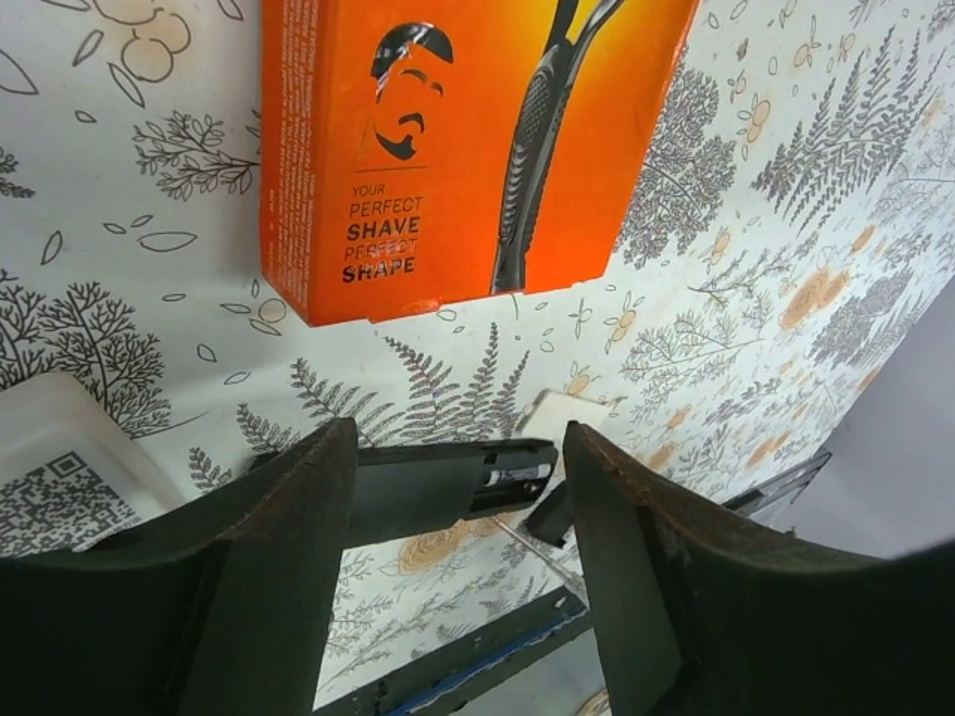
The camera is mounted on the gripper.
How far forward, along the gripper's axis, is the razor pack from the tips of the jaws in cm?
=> 3.4 centimeters
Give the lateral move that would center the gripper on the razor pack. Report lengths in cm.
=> 0.2 centimeters left
